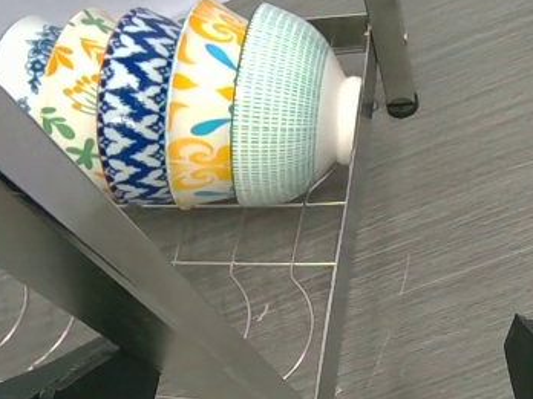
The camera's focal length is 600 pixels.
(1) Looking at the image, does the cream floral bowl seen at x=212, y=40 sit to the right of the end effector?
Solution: nope
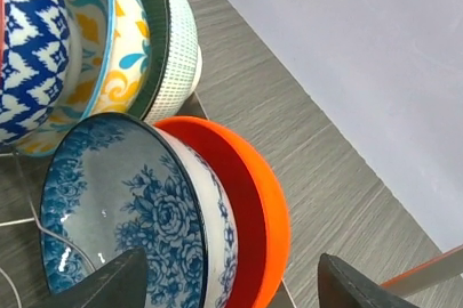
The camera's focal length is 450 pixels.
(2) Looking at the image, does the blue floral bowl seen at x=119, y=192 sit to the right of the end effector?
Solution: nope
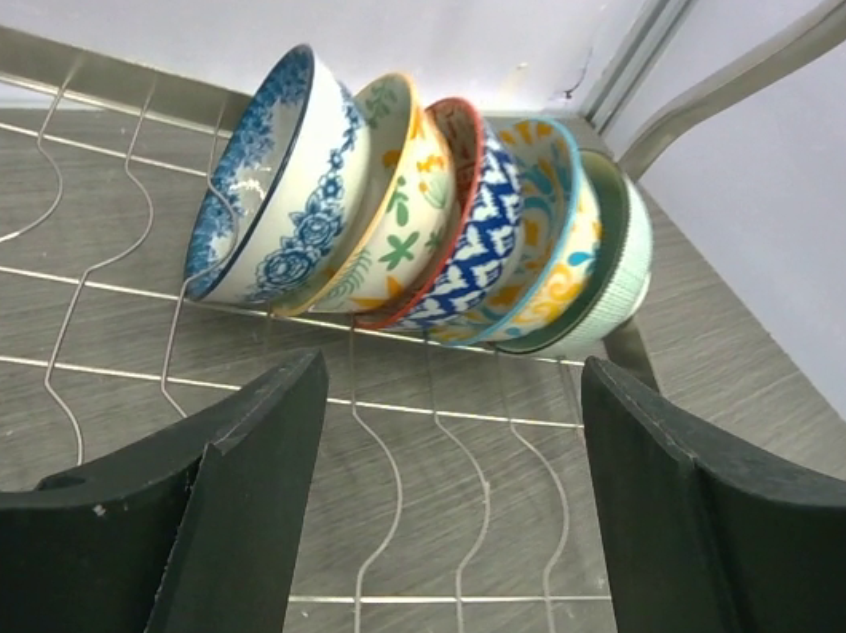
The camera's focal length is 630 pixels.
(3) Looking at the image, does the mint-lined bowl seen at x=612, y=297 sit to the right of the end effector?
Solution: yep
